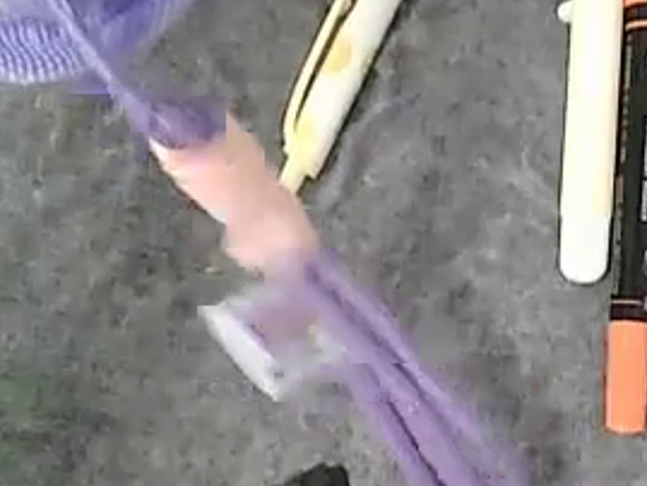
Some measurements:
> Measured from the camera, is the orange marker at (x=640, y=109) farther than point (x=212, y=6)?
no
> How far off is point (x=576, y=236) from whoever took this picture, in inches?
9.9 inches
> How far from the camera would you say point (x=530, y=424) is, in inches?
10.0 inches
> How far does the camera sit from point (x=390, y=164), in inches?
10.8 inches
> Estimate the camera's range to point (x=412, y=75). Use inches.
10.9 inches
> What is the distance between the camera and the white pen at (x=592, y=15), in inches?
10.2 inches
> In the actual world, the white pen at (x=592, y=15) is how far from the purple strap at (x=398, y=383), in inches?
3.9 inches
